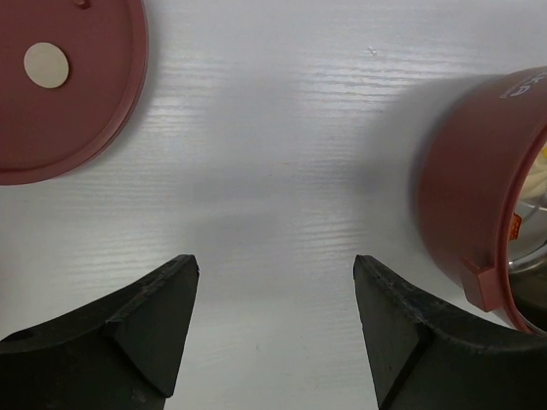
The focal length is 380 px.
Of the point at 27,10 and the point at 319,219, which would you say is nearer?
the point at 27,10

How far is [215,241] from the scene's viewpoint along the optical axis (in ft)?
0.772

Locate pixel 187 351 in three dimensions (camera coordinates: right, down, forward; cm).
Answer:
(-5.7, 9.7, 25.0)

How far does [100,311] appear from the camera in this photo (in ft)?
0.298

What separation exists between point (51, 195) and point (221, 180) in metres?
0.095

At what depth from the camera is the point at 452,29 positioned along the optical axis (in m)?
0.223

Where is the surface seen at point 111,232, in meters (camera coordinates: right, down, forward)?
(-0.095, 0.016, 0.226)

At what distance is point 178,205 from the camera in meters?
0.228

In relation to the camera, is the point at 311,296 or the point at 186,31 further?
the point at 311,296

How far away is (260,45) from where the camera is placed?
0.699 ft

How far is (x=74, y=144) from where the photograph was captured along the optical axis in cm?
20.4

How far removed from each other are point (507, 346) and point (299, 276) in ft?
0.628

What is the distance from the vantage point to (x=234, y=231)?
0.772 feet

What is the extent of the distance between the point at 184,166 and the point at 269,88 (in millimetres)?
66

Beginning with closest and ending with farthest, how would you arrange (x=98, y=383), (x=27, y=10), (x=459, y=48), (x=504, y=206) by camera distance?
(x=98, y=383) → (x=504, y=206) → (x=27, y=10) → (x=459, y=48)

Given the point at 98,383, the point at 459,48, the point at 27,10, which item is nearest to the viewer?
the point at 98,383

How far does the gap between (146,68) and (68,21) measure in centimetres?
4.1

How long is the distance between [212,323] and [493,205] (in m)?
0.178

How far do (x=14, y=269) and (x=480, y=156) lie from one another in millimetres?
258

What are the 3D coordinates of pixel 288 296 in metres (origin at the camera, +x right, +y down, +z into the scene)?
(0.010, 0.061, 0.250)

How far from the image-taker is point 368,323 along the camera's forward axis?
12.5 centimetres

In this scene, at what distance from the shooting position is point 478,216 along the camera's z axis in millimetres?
165

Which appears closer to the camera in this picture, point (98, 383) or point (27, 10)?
point (98, 383)
